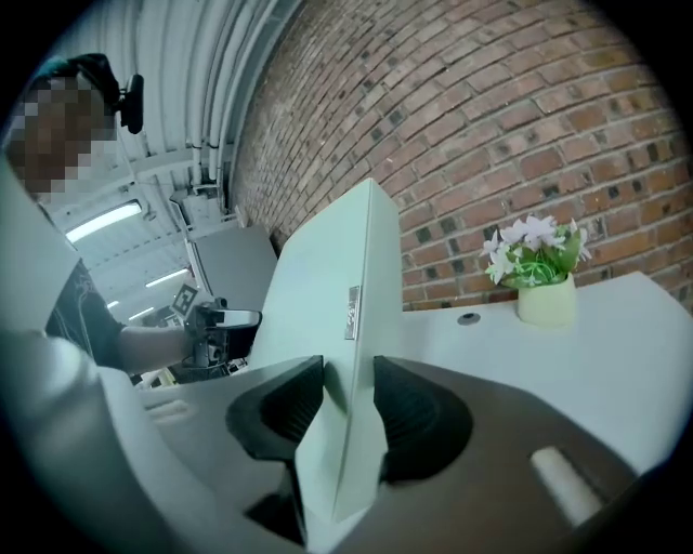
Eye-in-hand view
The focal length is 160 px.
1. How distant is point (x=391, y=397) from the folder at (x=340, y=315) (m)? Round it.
0.07 meters
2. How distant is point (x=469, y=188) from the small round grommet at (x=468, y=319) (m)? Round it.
0.33 meters
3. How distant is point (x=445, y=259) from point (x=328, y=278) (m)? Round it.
0.42 meters
